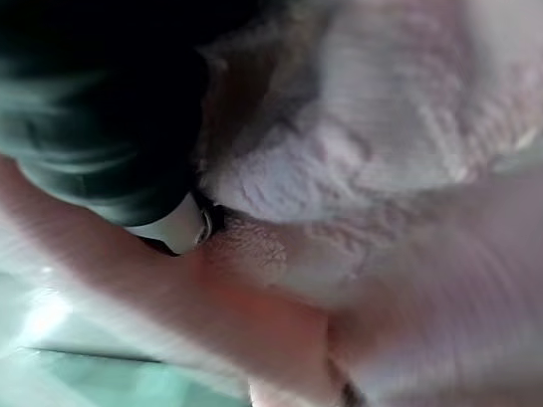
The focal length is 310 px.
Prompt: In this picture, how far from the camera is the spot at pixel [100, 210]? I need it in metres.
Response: About 0.090 metres.

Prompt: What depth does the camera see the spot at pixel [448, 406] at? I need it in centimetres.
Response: About 14.0 centimetres.

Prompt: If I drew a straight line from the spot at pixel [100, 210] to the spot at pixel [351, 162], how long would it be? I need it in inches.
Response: About 3.0 inches.

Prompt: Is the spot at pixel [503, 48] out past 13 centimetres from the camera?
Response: No.

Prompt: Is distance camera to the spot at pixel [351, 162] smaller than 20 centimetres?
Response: Yes.

